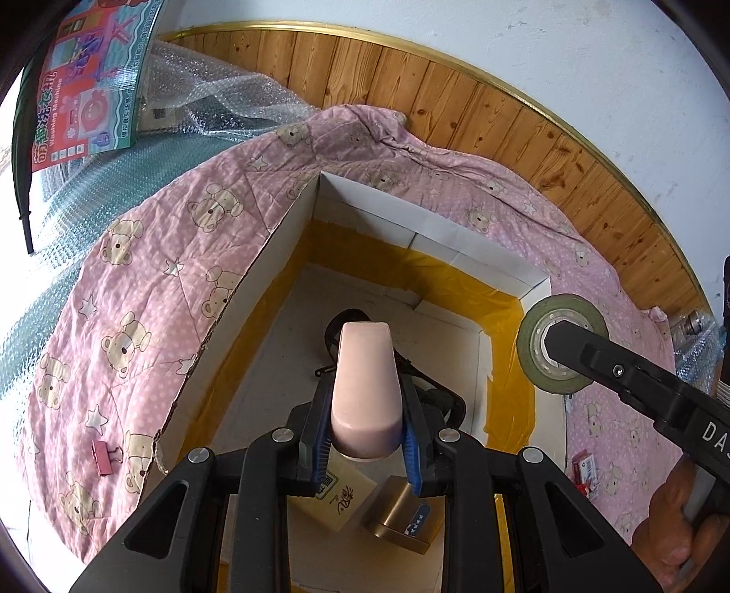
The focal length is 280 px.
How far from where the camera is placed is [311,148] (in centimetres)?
38.5

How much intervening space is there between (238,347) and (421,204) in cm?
33.5

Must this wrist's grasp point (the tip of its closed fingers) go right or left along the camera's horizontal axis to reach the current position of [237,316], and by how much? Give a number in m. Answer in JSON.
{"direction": "left", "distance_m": 0.070}

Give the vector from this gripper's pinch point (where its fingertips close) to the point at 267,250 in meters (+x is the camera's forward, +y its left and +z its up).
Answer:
(0.023, 0.057, 0.069)

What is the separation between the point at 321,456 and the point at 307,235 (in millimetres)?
205

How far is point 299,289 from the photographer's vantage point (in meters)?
0.276

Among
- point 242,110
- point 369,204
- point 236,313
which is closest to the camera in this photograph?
point 236,313

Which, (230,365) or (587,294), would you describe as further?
(587,294)

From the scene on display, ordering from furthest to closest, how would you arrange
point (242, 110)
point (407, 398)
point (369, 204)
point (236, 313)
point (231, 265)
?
point (242, 110)
point (231, 265)
point (369, 204)
point (236, 313)
point (407, 398)

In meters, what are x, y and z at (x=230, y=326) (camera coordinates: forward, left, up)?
(0.138, 0.072, -0.009)

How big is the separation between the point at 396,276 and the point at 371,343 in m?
0.172

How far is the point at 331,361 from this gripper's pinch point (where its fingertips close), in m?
0.126

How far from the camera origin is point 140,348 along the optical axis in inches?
7.95

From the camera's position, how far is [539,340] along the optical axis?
0.374 feet

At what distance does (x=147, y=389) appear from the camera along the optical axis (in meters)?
0.180

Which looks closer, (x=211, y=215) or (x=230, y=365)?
(x=230, y=365)

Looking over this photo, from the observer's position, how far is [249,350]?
19.2 centimetres

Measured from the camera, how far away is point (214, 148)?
39.8 centimetres

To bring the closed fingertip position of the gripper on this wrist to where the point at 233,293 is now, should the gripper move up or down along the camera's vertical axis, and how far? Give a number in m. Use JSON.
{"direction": "up", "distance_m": 0.043}

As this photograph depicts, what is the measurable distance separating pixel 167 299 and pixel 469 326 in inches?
12.90

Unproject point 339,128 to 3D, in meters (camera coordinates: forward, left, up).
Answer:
(0.397, 0.043, 0.302)

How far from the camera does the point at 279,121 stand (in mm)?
399

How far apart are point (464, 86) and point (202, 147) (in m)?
0.492

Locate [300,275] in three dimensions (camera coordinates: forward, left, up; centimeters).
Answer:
(28.3, 6.6, 3.5)

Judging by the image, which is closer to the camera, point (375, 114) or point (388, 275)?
point (388, 275)

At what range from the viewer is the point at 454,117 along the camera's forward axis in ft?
1.377

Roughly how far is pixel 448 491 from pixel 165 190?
0.387 metres
